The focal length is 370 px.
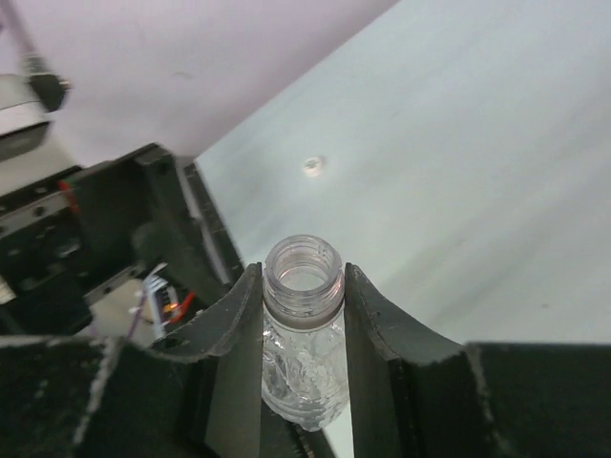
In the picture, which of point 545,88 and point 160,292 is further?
point 160,292

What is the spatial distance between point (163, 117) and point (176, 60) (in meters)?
0.111

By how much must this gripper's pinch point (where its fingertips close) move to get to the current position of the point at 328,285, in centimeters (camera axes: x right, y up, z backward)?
(0.8, -0.2, 2.2)

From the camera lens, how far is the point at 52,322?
222 mm

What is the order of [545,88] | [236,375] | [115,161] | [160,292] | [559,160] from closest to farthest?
[236,375], [115,161], [559,160], [545,88], [160,292]

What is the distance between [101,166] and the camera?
0.692 ft

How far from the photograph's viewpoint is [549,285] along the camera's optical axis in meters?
0.356

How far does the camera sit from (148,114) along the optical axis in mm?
700

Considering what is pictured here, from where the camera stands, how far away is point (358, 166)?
1.773ft

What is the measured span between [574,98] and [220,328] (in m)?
0.531

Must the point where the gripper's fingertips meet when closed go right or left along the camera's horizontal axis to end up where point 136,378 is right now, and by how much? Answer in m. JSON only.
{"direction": "left", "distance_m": 0.020}

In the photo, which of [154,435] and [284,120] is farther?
[284,120]

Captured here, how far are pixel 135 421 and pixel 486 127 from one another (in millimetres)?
526

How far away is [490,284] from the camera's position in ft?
1.247

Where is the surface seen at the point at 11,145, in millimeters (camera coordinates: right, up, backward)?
(-139, 40, -172)

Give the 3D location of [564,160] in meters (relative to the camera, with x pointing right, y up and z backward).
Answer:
(0.285, 0.079, -0.413)

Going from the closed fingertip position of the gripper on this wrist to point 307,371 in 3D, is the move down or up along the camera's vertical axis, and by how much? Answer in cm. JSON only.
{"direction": "down", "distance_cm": 4.5}

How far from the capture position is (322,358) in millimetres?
161

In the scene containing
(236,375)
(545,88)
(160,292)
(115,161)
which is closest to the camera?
(236,375)

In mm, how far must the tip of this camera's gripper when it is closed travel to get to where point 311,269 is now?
10

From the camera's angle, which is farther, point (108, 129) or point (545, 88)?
point (108, 129)

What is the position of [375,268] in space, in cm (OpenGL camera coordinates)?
(7.9, -4.4, -44.6)

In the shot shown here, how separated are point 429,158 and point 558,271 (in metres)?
0.208

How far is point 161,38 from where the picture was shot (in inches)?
24.80

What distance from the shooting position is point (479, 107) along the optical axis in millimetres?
501

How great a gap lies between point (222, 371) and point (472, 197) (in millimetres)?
425

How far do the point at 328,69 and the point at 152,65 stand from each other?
316 millimetres
